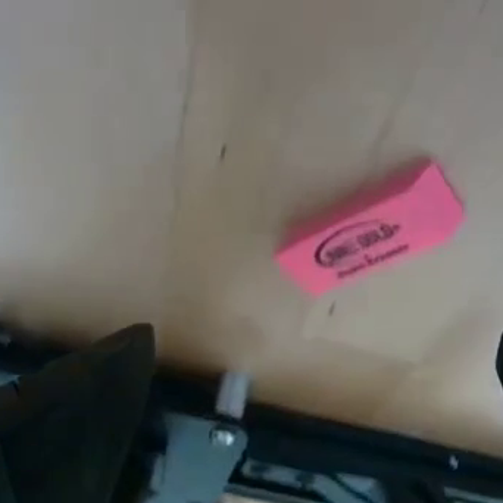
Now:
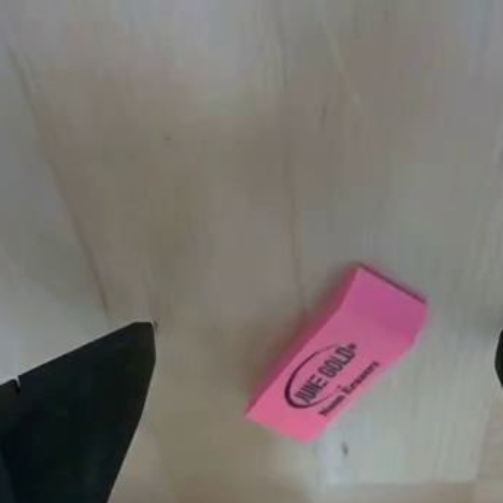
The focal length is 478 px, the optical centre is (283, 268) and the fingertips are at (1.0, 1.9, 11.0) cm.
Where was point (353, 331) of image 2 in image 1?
[404, 215]
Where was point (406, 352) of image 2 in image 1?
[436, 244]
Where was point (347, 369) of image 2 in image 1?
[380, 244]
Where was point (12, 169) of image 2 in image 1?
out of view
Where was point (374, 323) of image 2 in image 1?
[425, 213]
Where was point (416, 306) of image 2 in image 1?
[456, 207]
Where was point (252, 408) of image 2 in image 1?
[279, 254]
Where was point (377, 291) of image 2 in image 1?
[438, 188]
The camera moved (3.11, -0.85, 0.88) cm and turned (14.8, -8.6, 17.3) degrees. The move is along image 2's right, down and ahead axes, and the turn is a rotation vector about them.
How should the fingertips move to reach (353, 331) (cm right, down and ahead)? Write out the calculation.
In image 1: (404, 215)
Lens distortion: small
With the camera's turn undone = (404, 215) rotated by (-14.8, 8.6, -17.3) degrees = (479, 291)
Disparity in x = 479 − 353 = 126 px
Pixels from centre = 479 − 283 = 196 px
Depth = (focal length × move right − pixels from centre × move ahead) / disparity = (478 × 3.11 − 196 × 0.88) / 126 = (1486.58 − 172.48) / 126 = 1314.1 / 126 = 10.4 cm
Right of the camera = (x − centre x) × depth / focal length = (353 − 283) × 10.4 / 478 = 1.5 cm
Down from the camera = (y − centre y) × depth / focal length = (331 − 268) × 10.4 / 478 = 1.4 cm
From the fingertips = (right, down, depth) − fingertips = (1.5, 1.4, 10.4) − (1.0, 1.9, 11.0) = (0.5, -0.5, -0.6) cm
Is that point where the fingertips would close? yes
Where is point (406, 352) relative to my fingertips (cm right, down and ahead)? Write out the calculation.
In image 1: (436, 244)
Lens distortion: small
With the camera's turn undone = (436, 244) rotated by (-14.8, 8.6, -17.3) degrees = (524, 310)
Disparity in x = 524 − 406 = 118 px
Pixels from centre = 524 − 283 = 241 px
Depth = (focal length × move right − pixels from centre × move ahead) / disparity = (478 × 3.11 − 241 × 0.88) / 118 = (1486.58 − 212.08) / 118 = 1274.5 / 118 = 10.8 cm
Right of the camera = (x − centre x) × depth / focal length = (406 − 283) × 10.8 / 478 = 2.8 cm
Down from the camera = (y − centre y) × depth / focal length = (352 − 268) × 10.8 / 478 = 1.9 cm
From the fingertips = (right, down, depth) − fingertips = (2.8, 1.9, 10.8) − (1.0, 1.9, 11.0) = (1.8, 0.0, -0.2) cm
Is that point where the fingertips would close? yes
